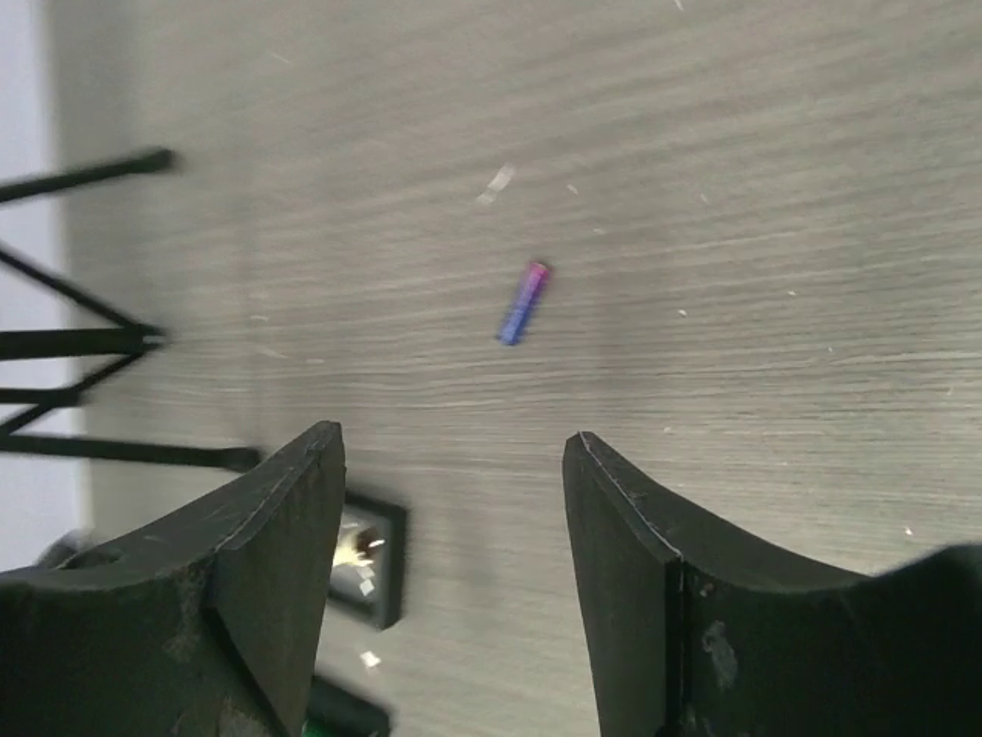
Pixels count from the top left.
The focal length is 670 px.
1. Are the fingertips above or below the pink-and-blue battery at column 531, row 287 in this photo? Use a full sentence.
In the photo, the fingertips are below the pink-and-blue battery at column 531, row 287.
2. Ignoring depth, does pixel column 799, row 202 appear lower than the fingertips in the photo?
No.
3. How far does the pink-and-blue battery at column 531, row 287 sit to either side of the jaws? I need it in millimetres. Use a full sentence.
Compared with the fingertips, the pink-and-blue battery at column 531, row 287 sits off to the side by 35 millimetres right.
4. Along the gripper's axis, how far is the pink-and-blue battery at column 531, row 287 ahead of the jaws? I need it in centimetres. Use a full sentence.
The remaining forward travel before the fingers are even with the pink-and-blue battery at column 531, row 287 is 15.7 centimetres.
